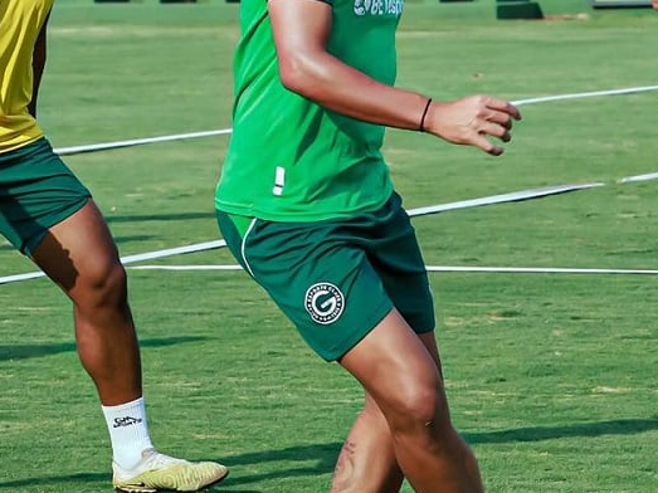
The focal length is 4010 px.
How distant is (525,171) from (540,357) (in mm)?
10312

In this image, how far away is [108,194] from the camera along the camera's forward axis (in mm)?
23706

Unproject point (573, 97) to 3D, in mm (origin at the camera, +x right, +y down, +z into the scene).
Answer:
(2019, -1233, 33180)

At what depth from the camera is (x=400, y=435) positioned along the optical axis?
8.64 meters

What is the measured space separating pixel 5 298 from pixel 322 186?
29.0 feet

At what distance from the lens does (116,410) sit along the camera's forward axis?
38.7ft

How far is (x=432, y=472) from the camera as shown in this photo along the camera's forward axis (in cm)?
865

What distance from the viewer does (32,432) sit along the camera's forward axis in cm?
1307

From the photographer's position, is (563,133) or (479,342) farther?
(563,133)

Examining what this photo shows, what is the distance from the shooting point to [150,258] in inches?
763

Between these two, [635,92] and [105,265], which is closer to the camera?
[105,265]

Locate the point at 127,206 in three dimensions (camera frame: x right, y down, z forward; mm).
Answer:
(-1140, -224, 22737)

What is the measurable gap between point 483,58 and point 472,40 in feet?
15.1

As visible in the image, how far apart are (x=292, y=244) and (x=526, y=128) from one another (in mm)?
20521

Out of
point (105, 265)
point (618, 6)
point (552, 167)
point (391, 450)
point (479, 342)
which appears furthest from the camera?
point (618, 6)

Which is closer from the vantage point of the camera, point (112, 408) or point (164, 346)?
point (112, 408)

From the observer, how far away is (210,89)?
35.6 meters

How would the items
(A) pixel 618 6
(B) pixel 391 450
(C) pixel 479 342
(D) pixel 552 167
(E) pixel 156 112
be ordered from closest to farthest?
1. (B) pixel 391 450
2. (C) pixel 479 342
3. (D) pixel 552 167
4. (E) pixel 156 112
5. (A) pixel 618 6

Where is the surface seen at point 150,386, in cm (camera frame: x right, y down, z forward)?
(-63, 50, 1426)

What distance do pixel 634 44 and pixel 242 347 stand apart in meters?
28.8

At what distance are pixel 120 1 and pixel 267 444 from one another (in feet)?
140

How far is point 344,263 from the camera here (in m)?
8.74

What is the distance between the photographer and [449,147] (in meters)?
28.0
